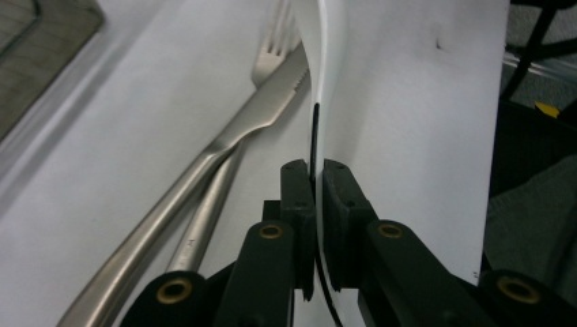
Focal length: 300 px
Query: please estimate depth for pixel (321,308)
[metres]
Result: 0.134 metres
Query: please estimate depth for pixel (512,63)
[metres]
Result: 0.939 metres
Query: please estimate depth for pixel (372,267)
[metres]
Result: 0.064 metres
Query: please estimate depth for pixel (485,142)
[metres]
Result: 0.179 metres
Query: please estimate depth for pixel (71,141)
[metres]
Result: 0.159 metres
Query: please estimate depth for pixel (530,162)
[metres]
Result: 0.232 metres
